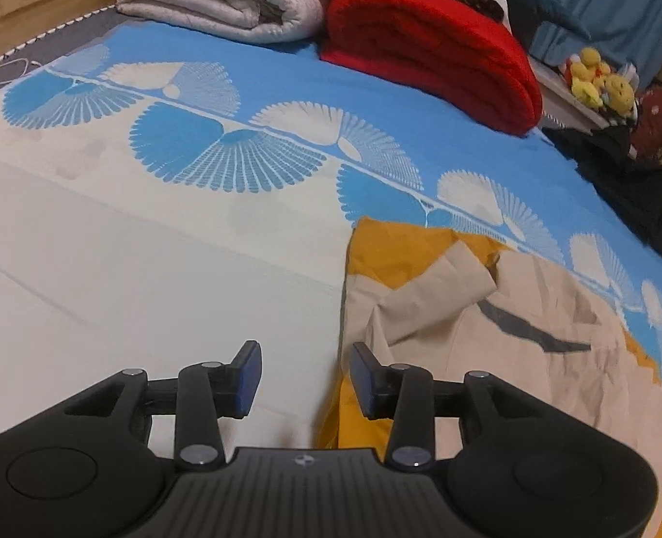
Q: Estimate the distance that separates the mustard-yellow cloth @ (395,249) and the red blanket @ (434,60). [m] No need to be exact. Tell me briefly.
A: Roughly 0.58m.
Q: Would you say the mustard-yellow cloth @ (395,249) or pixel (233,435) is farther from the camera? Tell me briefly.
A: The mustard-yellow cloth @ (395,249) is further away.
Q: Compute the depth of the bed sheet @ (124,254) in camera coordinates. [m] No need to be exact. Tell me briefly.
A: Around 0.30m.
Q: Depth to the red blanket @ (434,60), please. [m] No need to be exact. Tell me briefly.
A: Estimated at 0.69m.
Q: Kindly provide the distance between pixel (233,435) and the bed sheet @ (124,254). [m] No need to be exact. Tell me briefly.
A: Looks like 0.20m.
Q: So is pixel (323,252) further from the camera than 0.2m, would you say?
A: Yes
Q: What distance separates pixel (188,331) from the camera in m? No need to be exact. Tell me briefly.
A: Maybe 0.28m.
